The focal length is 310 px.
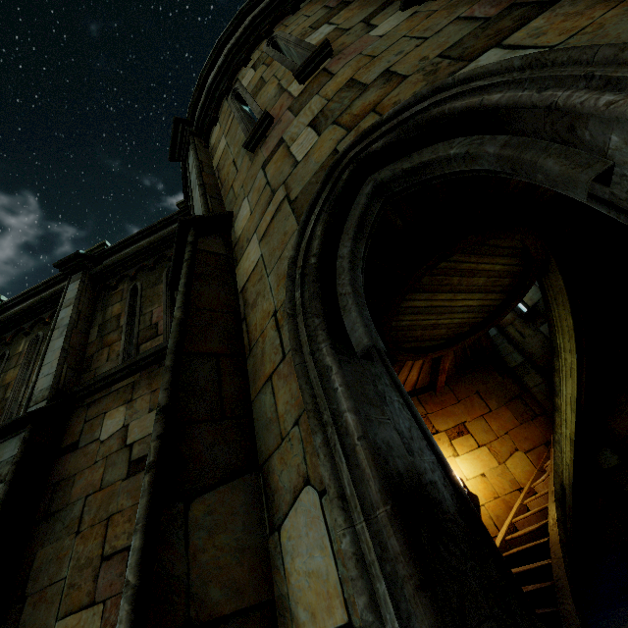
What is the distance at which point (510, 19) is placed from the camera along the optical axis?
2.09 metres

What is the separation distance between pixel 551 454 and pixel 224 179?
7838mm

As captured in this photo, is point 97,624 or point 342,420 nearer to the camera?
point 342,420

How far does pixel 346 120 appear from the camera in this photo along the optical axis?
2650 millimetres

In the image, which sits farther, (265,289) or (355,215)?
(265,289)

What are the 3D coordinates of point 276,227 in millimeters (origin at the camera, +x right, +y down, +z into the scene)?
(-346, -796, 2879)

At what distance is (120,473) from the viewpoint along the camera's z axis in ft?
14.3

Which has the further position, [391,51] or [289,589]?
[391,51]

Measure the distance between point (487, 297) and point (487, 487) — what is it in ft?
16.3

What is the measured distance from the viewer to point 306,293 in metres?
2.06

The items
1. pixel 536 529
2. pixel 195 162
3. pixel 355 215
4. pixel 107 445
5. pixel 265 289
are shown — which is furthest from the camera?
pixel 536 529

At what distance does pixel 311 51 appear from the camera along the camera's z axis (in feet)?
13.1

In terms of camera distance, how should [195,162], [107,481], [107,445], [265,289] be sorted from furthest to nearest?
1. [195,162]
2. [107,445]
3. [107,481]
4. [265,289]

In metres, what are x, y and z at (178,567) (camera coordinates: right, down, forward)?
(-0.66, 1.24, 1.54)

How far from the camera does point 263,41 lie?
5645 mm

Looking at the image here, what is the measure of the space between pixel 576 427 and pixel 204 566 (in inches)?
296

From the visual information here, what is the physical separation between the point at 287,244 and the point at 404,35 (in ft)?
7.50

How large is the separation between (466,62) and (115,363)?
6.82 m

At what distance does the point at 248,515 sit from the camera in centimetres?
183

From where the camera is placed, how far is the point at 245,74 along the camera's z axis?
5.58 meters

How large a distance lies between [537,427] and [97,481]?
9.92 m

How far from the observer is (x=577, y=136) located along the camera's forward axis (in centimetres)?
147

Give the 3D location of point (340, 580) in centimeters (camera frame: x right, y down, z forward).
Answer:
(11, 109, 128)
